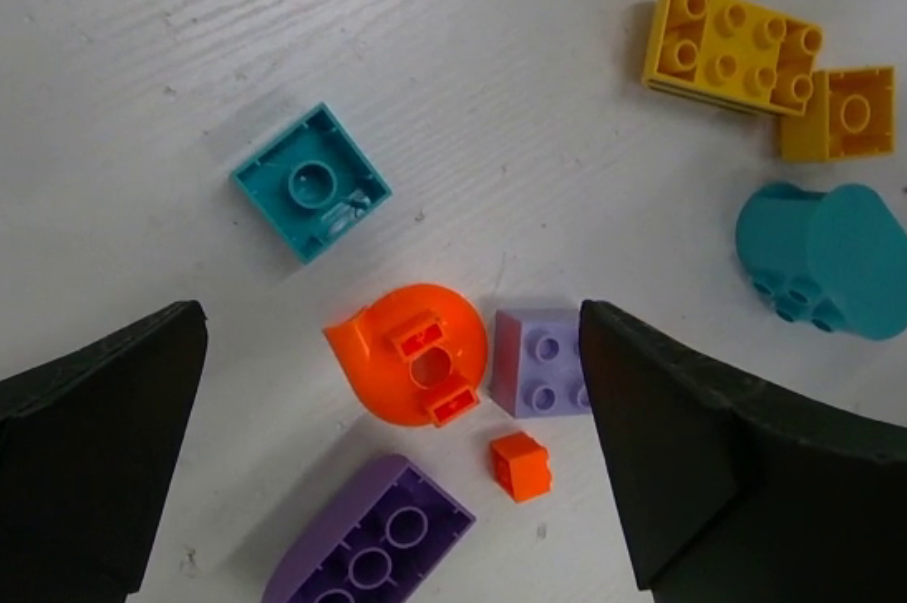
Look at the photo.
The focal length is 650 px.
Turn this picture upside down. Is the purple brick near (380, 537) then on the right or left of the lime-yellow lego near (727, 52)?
Right.
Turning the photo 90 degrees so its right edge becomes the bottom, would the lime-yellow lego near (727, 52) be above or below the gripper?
Below.
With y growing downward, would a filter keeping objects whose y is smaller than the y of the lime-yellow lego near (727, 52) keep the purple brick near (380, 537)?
No.
